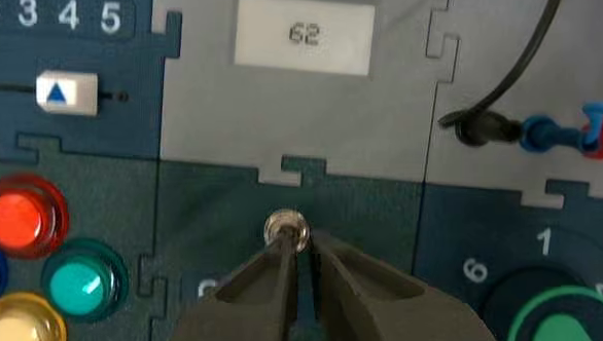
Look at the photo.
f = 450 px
### checking depth order, the slider at (66,93) or point (439,83) nearer the camera?
The slider at (66,93).

